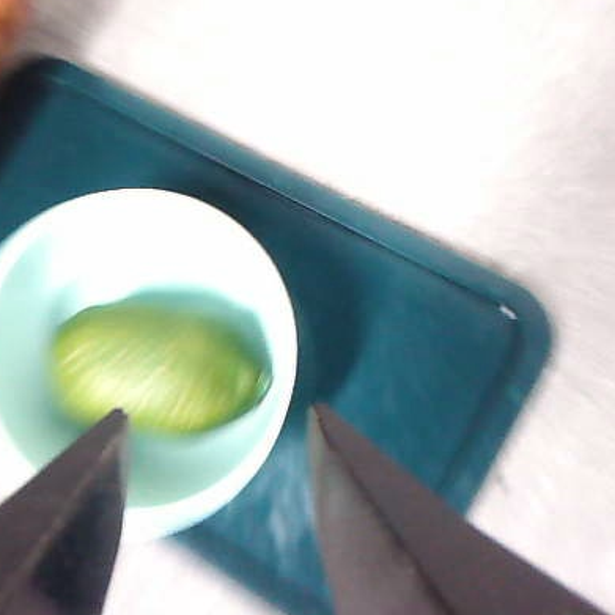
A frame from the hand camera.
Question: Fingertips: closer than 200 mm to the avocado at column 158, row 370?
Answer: Yes.

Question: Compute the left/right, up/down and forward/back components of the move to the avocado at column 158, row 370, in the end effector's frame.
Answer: Left 21 mm / down 55 mm / forward 115 mm.

